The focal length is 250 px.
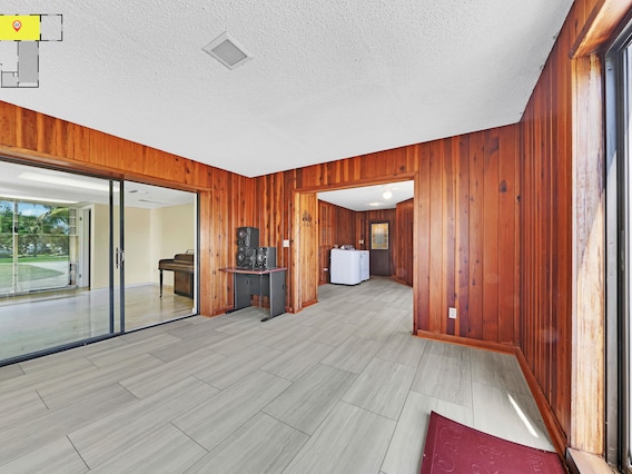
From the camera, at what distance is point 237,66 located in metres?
1.64

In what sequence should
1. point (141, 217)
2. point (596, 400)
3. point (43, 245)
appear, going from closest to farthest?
point (596, 400) < point (43, 245) < point (141, 217)

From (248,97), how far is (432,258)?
2585 mm

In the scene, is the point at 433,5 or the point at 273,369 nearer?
the point at 433,5

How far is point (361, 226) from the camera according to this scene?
29.5 ft

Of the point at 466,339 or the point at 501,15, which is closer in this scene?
the point at 501,15

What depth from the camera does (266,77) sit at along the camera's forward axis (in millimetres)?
1769

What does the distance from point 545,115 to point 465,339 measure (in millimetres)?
2229

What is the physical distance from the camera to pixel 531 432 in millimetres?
1555

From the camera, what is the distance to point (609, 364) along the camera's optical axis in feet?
4.02

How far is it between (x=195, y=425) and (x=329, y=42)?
2486 millimetres

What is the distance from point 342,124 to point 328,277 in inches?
213

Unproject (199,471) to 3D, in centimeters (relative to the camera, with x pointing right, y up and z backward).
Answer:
(-59, -117, -121)

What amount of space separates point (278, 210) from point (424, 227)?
7.67 feet

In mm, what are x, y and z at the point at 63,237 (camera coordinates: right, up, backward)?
(-5426, -13, -5007)

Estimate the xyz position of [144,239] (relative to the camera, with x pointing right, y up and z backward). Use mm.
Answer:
(-4858, -80, -6678)

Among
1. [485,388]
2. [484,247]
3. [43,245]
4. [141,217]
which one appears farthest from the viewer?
[141,217]

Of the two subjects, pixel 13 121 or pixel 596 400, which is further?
pixel 13 121

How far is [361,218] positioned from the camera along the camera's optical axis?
355 inches

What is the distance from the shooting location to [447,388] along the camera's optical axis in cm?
199

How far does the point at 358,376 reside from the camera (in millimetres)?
2144

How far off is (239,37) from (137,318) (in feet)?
13.1

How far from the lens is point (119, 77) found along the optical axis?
1.71 metres
